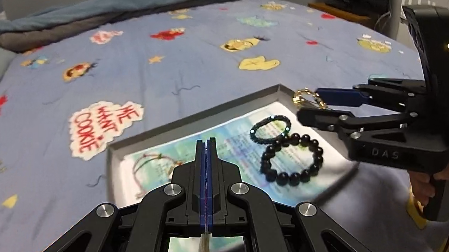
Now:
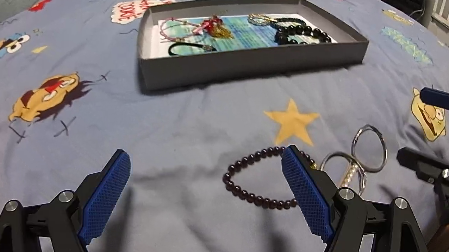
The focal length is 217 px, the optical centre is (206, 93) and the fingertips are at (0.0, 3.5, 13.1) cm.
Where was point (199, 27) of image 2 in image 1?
[172, 162]
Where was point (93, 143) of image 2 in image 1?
out of view
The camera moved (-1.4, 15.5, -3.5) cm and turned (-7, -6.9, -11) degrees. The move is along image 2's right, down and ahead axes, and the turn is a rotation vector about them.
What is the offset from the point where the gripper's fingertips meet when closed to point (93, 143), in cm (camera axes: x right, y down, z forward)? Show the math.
Same point in image 1: out of view, so can't triangulate
Depth: about 14.5 cm
Right of the camera: about -8.6 cm
Down from the camera: about 3.8 cm
Offset = (right, down, depth) - fingertips = (-8.6, 3.8, 14.5) - (0.0, 3.5, 13.1) = (-8.6, 0.3, 1.4) cm
Would the fingertips close on that exact spot? no
